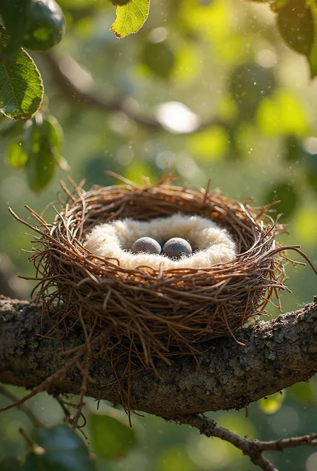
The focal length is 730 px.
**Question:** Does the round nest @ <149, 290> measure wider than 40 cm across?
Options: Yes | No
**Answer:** No

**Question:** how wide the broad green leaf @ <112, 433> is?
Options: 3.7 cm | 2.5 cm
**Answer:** 3.7 cm

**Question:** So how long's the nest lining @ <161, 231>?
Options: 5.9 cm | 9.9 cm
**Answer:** 9.9 cm

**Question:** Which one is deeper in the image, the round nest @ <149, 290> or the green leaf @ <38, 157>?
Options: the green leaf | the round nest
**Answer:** the green leaf

